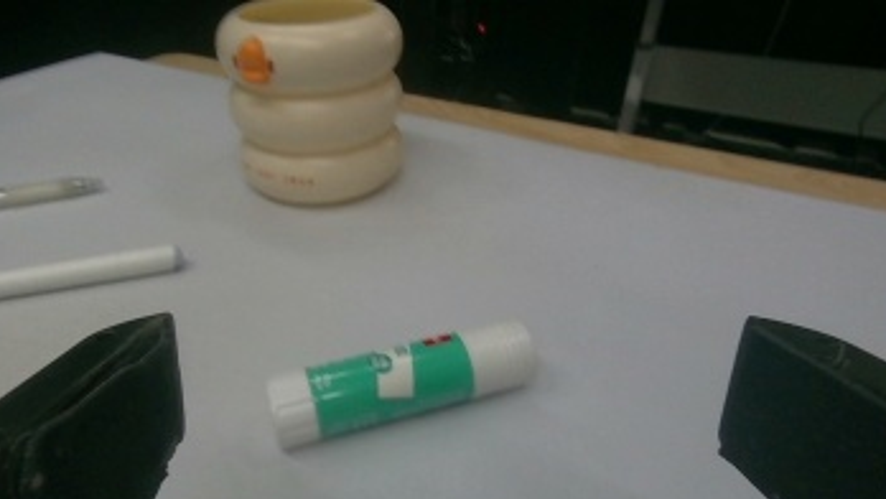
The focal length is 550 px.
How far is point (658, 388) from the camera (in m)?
0.213
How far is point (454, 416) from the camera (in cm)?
20.4
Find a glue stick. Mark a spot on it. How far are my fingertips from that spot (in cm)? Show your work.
Where the fingertips would meet: at (437, 347), depth ≈ 11.2 cm
Glue stick: at (337, 398), depth ≈ 18.4 cm
Ahead = object depth − fingertip depth = 18.4 − 11.2 = 7.2 cm
Right of the fingertips ≈ -2.7 cm
Down from the fingertips ≈ 2.2 cm
Distance = √(ahead² + right² + down²) = √(7.2² + (-2.7)² + 2.2²) = 8.0 cm
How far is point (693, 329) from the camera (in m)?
0.239
